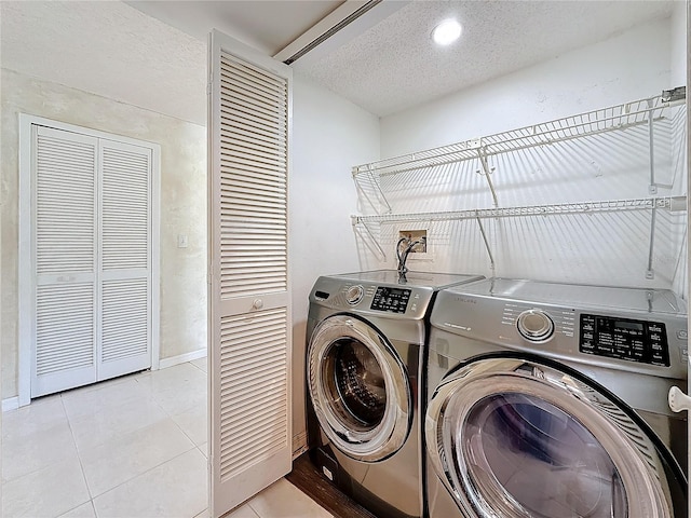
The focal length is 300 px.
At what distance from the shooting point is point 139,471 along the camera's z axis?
5.45 ft

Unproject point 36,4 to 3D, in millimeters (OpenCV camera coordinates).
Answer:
(-1605, -1319, 1545)

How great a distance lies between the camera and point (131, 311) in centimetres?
283

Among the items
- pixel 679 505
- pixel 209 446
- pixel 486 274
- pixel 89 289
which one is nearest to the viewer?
pixel 679 505

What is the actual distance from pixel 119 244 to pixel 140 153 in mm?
886

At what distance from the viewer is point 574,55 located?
1.58m

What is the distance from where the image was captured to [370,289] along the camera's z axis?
1455 millimetres

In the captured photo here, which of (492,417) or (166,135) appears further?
(166,135)

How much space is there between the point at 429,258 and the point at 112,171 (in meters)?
2.88

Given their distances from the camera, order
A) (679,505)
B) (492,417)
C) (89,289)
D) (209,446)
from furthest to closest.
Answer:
1. (89,289)
2. (209,446)
3. (492,417)
4. (679,505)

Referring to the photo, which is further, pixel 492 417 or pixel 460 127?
pixel 460 127

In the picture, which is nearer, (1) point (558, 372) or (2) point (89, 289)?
(1) point (558, 372)

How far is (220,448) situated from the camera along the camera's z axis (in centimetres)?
138

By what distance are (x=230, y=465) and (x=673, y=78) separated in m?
2.65

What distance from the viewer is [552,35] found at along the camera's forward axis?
1.47 meters

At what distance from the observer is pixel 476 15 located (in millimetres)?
1361

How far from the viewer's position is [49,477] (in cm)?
160

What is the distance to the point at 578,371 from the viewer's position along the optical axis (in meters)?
0.87

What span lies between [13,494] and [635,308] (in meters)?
2.82

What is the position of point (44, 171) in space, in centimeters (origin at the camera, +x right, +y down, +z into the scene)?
(-240, -70, 238)

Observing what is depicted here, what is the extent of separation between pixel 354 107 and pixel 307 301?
1474mm

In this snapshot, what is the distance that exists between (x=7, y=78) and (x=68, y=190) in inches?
32.8

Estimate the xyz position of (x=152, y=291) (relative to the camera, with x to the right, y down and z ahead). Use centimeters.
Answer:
(-191, 33, 295)
